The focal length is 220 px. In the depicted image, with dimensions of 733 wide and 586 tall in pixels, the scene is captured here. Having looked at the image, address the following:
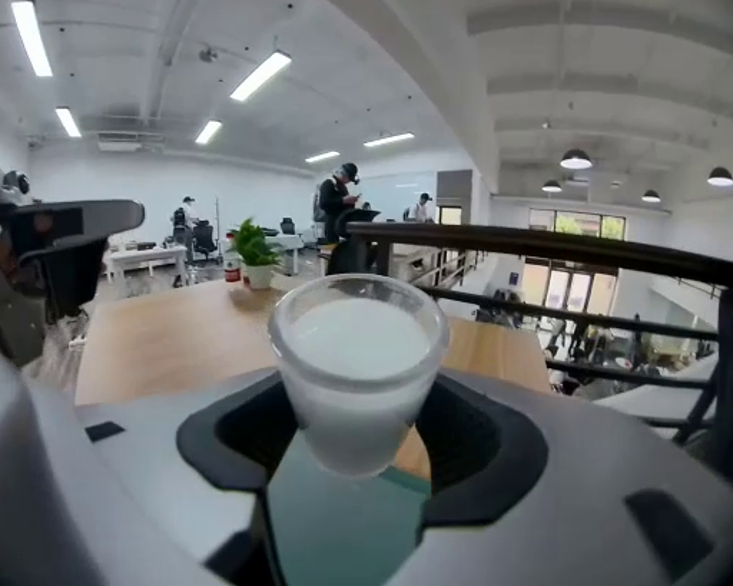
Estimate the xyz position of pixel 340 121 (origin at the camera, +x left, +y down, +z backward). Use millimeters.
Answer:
(628, -4291, -4392)

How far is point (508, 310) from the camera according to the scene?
27.70 inches

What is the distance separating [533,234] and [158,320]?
1.165 m

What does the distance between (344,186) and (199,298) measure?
2.259 meters

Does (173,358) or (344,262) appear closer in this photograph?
(173,358)

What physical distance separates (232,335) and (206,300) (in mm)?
327

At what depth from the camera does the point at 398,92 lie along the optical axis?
325.9cm

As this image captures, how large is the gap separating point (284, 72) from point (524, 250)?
4428 mm

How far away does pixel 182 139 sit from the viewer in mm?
3378

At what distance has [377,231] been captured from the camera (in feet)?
2.758

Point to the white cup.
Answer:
[354,364]

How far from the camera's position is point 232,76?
86.44 inches

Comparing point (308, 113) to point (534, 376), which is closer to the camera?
point (534, 376)

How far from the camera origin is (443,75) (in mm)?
1130

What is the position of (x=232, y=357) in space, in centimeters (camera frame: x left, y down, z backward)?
(28.1, 14.4, -41.1)

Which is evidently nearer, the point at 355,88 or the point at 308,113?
the point at 355,88

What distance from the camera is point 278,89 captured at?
2856 mm

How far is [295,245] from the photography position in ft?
13.865
